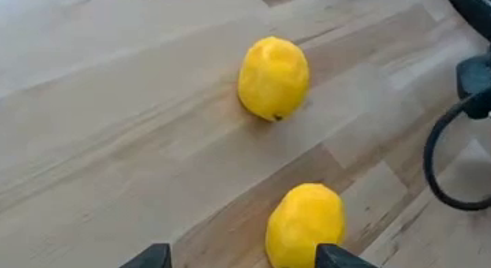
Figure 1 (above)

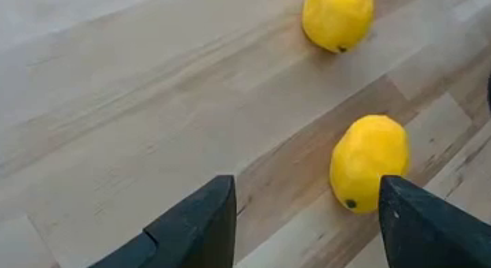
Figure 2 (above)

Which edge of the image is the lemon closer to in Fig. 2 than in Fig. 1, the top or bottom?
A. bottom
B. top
B
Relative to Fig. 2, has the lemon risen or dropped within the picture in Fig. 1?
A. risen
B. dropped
B
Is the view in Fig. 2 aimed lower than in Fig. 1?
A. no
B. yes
B
